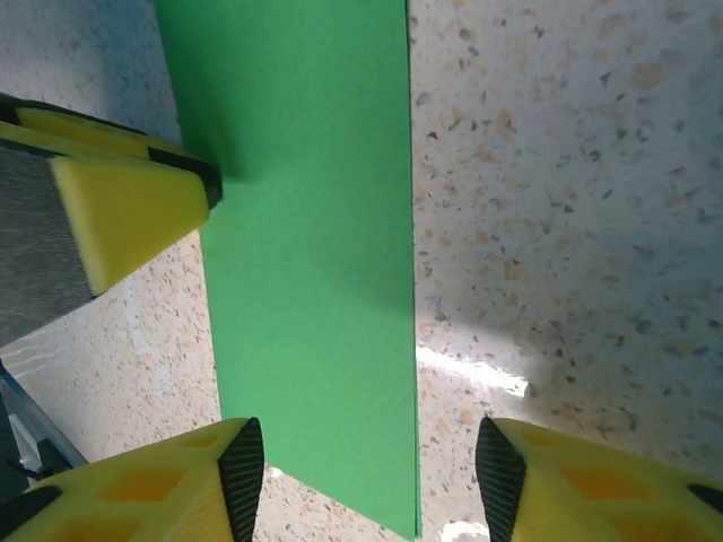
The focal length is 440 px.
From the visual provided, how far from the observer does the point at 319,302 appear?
136 millimetres

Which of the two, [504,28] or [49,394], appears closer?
[504,28]

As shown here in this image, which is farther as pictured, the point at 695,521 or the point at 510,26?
the point at 510,26

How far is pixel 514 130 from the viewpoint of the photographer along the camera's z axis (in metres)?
0.086

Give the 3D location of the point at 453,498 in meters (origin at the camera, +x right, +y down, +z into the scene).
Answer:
(0.025, 0.061, 0.120)

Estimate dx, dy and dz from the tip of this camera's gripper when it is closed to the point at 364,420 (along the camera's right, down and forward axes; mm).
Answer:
(-1, 10, 43)

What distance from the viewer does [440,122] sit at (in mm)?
95

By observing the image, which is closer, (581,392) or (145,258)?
(581,392)

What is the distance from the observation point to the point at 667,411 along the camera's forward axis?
0.080 m

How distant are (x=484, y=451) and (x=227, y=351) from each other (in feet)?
0.397

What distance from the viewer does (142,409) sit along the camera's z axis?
0.265 meters

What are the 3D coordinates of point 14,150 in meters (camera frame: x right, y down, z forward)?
(-0.077, -0.028, 0.097)

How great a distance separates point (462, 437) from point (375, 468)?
38 millimetres

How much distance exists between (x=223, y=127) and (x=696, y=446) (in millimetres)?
149

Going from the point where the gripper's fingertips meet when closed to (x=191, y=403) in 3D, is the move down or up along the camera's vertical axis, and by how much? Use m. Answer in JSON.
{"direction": "down", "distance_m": 0.028}

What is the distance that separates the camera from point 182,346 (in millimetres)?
207

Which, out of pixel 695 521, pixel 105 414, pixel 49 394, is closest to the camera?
pixel 695 521

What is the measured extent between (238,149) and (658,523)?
0.451ft

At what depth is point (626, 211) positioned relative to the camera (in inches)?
3.03

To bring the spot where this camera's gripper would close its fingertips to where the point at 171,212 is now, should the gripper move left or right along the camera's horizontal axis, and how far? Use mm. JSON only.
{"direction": "left", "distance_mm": 55}

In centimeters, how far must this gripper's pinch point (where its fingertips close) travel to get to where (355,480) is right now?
6.3

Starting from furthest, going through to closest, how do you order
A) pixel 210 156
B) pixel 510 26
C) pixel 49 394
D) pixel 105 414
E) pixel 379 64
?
pixel 49 394 > pixel 105 414 > pixel 210 156 > pixel 379 64 > pixel 510 26

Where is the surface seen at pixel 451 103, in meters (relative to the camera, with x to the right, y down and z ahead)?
(0.019, -0.036, 0.093)

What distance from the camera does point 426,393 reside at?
0.117m

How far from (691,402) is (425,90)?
79mm

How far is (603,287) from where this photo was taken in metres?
0.082

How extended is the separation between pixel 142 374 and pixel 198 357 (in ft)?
0.246
